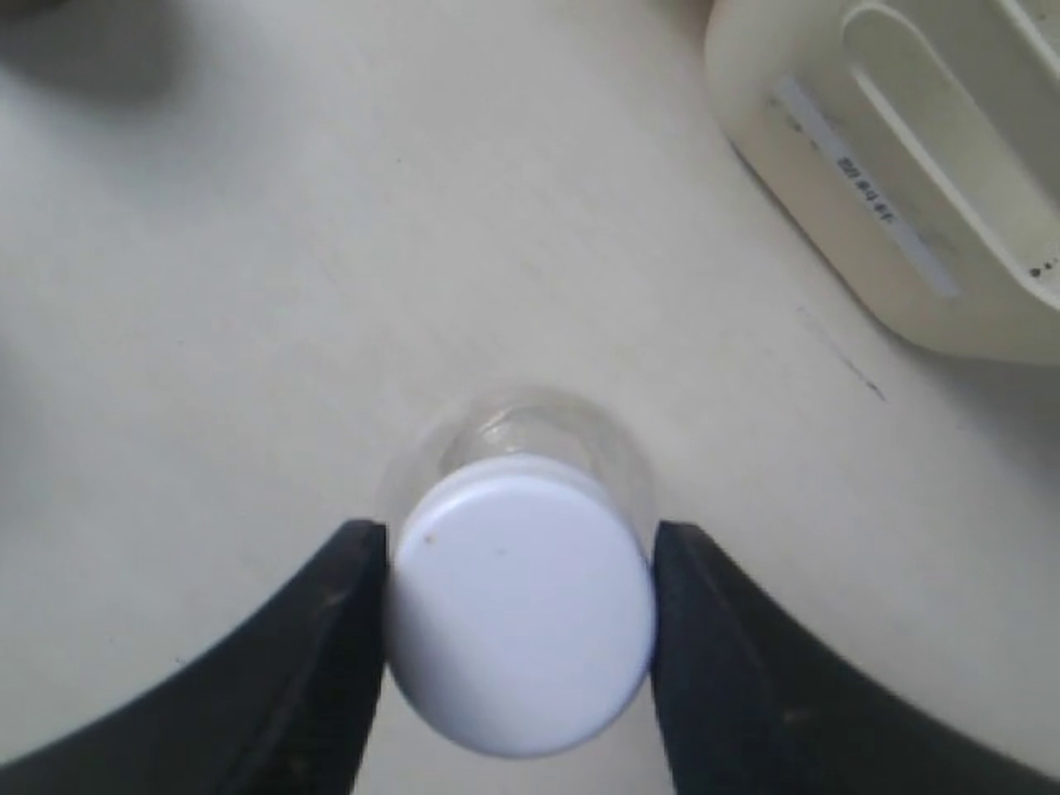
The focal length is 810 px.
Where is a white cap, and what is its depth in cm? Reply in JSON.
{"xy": [550, 641], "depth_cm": 8.4}
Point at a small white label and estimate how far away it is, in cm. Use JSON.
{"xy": [789, 91], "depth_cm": 21.1}
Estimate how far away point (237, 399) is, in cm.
26.3
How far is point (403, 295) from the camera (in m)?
0.267
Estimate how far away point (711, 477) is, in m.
0.276
